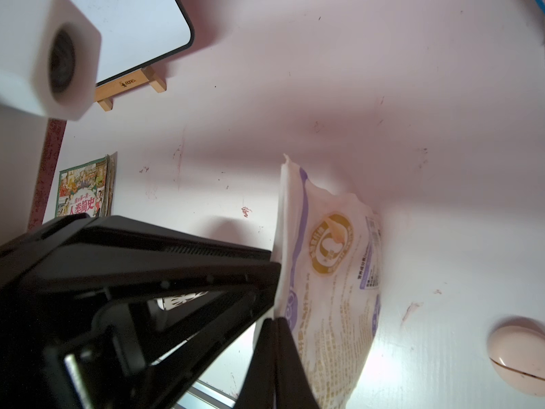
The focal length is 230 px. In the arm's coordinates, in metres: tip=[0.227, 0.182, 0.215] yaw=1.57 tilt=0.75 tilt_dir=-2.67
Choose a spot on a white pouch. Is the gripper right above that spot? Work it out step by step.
White pouch: pixel (327, 243)
Where the gripper would land: (290, 317)
Error right in the image ≈ 0.017 m
Error up in the image ≈ 0.034 m
Image right, in the arm's axes = (cos(yaw), sin(yaw)) = (cos(1.57), sin(1.57)) = (0.001, 1.000)
Image up, in the arm's axes = (-sin(yaw), cos(yaw)) = (-1.000, 0.001)
Move = error right × image right + error up × image up = 0.017 × (0.001, 1.000) + 0.034 × (-1.000, 0.001) = (-0.034, 0.017) m
New position = tip + move = (0.227, 0.182) + (-0.034, 0.017) = (0.193, 0.199) m
Distance to move = √((-0.034)² + 0.017²) = 0.038 m
Lined up (within 0.02 m)? 0.038 ≥ 0.02, so no
